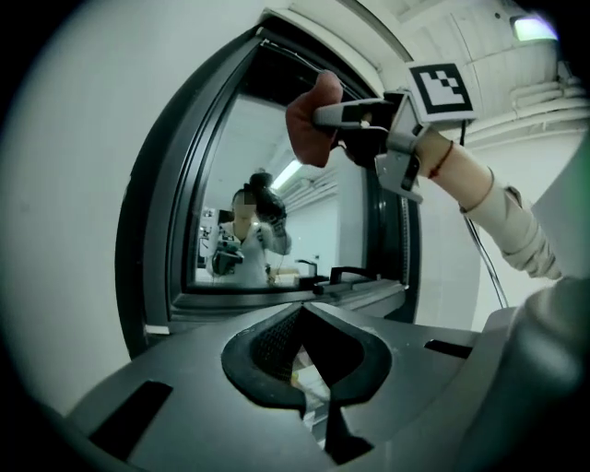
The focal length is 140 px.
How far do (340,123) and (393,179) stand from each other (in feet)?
0.295

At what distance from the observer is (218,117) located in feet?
0.789

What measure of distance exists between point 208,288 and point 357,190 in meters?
0.762

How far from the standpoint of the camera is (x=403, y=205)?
467 mm

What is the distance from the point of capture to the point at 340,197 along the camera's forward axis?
0.863 metres

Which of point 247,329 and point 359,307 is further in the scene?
point 359,307

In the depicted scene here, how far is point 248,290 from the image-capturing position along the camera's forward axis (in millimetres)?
289

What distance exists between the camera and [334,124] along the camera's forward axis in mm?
139

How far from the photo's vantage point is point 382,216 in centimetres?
54.7

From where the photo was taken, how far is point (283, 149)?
2013 millimetres

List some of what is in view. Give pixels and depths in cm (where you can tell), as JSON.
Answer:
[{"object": "black window handle", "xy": [343, 273]}, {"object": "cloth", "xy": [312, 120], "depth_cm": 15.0}]

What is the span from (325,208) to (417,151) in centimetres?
324.3

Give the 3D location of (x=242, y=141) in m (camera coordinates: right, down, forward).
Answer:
(-0.899, -1.521, 1.935)

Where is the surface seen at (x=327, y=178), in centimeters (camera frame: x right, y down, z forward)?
(64.1, -122.3, 286.3)

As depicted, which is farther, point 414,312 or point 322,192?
point 322,192

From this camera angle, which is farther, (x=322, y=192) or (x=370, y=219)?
(x=322, y=192)

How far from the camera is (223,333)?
0.189 ft
